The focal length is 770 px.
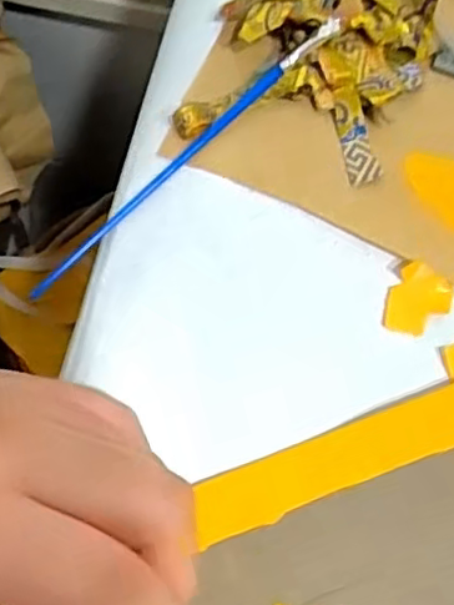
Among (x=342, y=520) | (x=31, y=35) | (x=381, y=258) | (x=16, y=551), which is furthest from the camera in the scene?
(x=31, y=35)

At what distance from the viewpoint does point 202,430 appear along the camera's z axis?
26.4 cm

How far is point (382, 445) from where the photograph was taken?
0.263 metres

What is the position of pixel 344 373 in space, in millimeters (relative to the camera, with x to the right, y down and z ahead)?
(42, 26, 276)

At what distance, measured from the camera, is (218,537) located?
0.248 metres

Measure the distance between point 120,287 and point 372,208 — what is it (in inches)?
3.94

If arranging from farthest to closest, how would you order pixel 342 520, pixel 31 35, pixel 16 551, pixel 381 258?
pixel 31 35 → pixel 381 258 → pixel 342 520 → pixel 16 551

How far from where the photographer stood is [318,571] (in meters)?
0.246

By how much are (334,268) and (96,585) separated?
15.9 cm

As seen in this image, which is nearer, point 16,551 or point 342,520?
point 16,551

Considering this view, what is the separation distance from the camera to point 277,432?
0.264m

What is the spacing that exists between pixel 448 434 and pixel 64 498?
0.143 metres

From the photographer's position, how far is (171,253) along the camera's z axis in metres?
0.290

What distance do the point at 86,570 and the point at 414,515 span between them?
12.7 cm

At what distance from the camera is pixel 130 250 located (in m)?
0.290

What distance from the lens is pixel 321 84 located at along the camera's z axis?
1.032ft

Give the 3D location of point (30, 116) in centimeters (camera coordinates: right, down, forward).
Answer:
(-18.6, -17.4, 74.8)

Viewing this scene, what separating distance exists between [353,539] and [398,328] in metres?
0.079

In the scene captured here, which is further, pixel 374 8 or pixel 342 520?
pixel 374 8

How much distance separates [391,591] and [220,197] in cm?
15.3

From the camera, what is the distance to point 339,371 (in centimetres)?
27.6

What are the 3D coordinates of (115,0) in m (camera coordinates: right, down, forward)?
(-0.105, -0.277, 0.751)

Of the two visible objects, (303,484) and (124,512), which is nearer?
(124,512)
